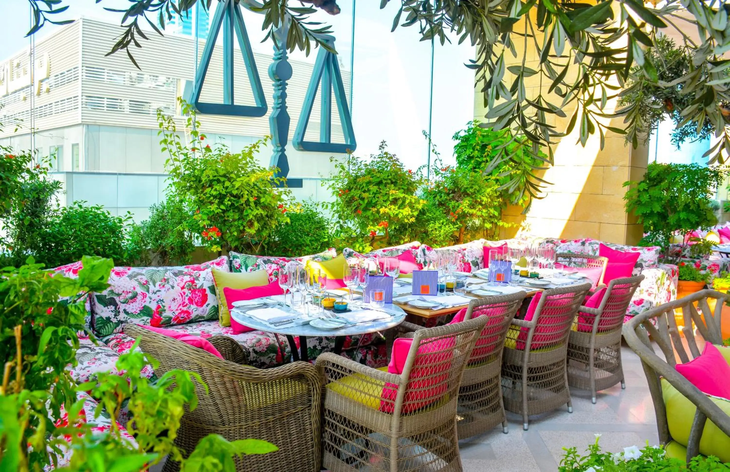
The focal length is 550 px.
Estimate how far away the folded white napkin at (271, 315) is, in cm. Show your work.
Edge pixels: (245, 312), (298, 314)
Actual size: about 30.1 cm
Size in the image = sqrt((298 - 245)^2 + (314 - 312)^2) = 53 px
Depth = focal length * actual size / size in the image = 550 * 30.1 / 53 = 312.4 cm
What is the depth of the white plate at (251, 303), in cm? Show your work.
Edge pixels: (232, 305), (268, 301)
Actual size: about 22.6 cm
Size in the image = sqrt((268 - 232)^2 + (305 - 301)^2) = 36 px
Depth = focal length * actual size / size in the image = 550 * 22.6 / 36 = 345.3 cm
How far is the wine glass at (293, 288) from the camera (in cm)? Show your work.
Edge pixels: (291, 261), (296, 308)
Actual size: about 27.9 cm
Size in the image = sqrt((296 - 291)^2 + (308 - 261)^2) = 47 px
Depth = focal length * actual size / size in the image = 550 * 27.9 / 47 = 326.5 cm
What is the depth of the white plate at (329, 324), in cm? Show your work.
Edge pixels: (309, 323), (345, 324)
Actual size: about 19.6 cm
Size in the image = sqrt((345 - 309)^2 + (324 - 323)^2) = 36 px
Depth = focal length * actual size / size in the image = 550 * 19.6 / 36 = 299.4 cm
